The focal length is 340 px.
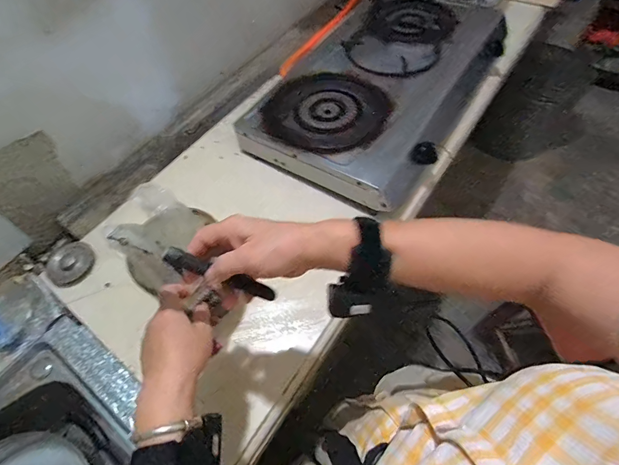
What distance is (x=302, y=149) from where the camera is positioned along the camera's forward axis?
2.207 feet

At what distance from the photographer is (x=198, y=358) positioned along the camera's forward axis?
338 mm

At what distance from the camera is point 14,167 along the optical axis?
60.7 cm

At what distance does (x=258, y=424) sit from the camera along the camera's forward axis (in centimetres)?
49.6

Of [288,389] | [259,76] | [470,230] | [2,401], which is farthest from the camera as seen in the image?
[259,76]

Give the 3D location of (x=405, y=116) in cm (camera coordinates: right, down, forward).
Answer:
(20.8, -25.4, 75.6)

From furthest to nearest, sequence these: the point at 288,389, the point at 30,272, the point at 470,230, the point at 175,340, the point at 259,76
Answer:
the point at 259,76, the point at 30,272, the point at 288,389, the point at 175,340, the point at 470,230

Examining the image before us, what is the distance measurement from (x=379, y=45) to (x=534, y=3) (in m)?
0.715

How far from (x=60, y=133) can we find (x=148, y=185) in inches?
15.85

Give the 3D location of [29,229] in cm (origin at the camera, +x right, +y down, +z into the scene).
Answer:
(-58.9, -0.7, 68.8)

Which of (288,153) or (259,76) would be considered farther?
(259,76)

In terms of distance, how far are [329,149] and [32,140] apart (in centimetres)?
57.0

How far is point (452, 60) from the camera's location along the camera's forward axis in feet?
3.016

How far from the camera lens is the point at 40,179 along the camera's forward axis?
651 millimetres

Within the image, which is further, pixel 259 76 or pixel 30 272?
pixel 259 76

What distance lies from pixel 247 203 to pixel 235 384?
1.207ft

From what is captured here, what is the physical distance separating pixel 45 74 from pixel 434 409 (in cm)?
77.7

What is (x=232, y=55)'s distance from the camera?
3.182 feet

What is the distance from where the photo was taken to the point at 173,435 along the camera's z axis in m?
0.295

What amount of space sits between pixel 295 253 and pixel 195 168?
0.556m

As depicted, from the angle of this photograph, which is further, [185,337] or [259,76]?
[259,76]

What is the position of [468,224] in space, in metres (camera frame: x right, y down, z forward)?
(0.136, -0.008, 0.308)

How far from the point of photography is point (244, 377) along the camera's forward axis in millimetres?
521
